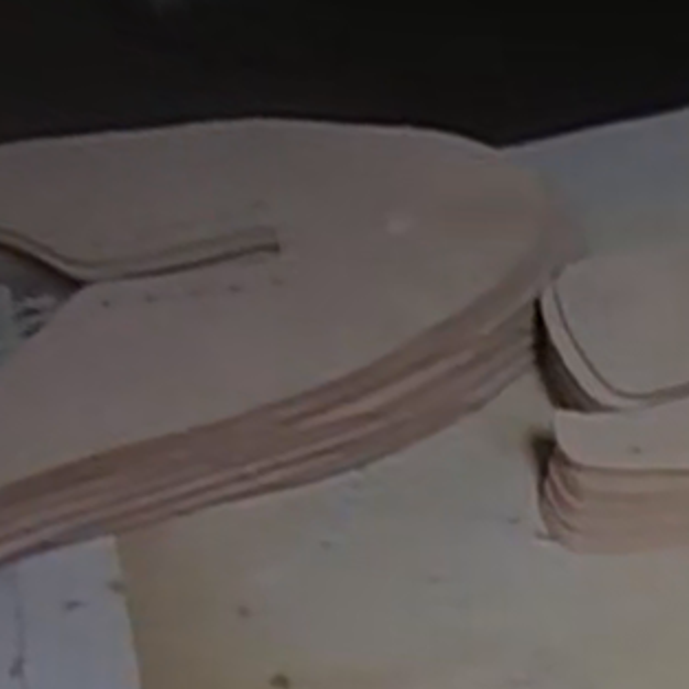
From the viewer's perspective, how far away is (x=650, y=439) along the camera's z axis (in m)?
0.502

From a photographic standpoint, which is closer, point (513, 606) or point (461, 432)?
point (513, 606)

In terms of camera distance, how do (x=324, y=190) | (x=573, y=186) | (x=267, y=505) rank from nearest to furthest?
(x=267, y=505), (x=324, y=190), (x=573, y=186)

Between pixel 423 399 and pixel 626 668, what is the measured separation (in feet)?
0.409

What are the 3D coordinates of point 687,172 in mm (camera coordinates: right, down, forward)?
(144, -72, 668)

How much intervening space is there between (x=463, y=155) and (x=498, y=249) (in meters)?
0.069

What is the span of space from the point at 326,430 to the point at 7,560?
0.379 feet

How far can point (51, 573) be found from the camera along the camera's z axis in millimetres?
541

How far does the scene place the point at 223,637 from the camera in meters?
0.514

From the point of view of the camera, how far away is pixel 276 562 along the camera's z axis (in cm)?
53.6

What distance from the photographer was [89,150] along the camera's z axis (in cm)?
65.7

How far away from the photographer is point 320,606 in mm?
520

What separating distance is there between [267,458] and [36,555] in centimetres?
8.4

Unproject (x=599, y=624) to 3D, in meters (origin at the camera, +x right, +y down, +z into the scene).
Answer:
(0.082, 0.089, 0.502)

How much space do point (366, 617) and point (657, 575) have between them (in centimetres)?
9.6

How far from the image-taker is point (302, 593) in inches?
20.69

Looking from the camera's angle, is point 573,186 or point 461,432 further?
point 573,186

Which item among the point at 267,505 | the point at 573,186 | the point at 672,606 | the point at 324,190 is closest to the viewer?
the point at 672,606

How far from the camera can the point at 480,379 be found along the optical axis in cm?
57.0

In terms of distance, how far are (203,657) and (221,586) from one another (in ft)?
0.094

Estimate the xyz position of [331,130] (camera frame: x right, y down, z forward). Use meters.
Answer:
(-0.005, -0.084, 0.640)

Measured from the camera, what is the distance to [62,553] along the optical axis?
1.781ft

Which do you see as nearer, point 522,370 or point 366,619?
point 366,619
